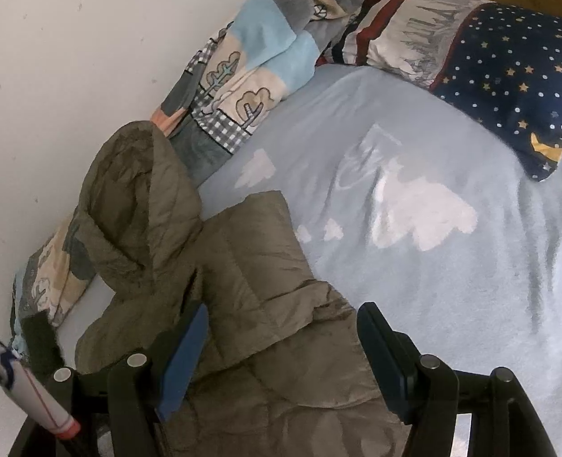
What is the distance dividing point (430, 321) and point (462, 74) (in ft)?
1.257

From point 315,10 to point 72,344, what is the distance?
3.377 ft

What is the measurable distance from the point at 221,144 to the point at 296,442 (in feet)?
1.745

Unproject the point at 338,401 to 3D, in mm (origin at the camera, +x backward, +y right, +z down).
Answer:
(-193, 48, 143)

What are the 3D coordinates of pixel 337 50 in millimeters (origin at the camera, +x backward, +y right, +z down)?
(-563, 139, -435)

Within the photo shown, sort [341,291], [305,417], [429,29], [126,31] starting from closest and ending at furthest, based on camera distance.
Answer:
[305,417] < [341,291] < [429,29] < [126,31]

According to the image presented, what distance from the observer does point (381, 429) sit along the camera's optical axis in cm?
16.1

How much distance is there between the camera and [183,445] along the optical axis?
0.754 feet

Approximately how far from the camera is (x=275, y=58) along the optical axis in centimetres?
49.7

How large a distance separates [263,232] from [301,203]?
0.100 meters

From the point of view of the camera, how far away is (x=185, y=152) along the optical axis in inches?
21.74

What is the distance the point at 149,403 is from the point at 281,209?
28.7cm

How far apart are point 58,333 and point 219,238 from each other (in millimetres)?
797

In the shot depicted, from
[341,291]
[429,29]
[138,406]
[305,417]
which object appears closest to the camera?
[138,406]

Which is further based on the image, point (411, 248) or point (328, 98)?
point (328, 98)

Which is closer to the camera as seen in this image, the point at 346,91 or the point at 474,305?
the point at 474,305

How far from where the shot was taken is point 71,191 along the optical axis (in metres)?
0.915

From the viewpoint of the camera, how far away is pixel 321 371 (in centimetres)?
21.8

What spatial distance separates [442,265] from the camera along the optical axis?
0.241 metres

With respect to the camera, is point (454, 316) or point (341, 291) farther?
point (341, 291)

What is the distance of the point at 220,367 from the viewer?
0.265 m

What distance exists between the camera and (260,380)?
0.242 metres

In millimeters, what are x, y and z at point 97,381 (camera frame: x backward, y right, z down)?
(-64, -59, 49)
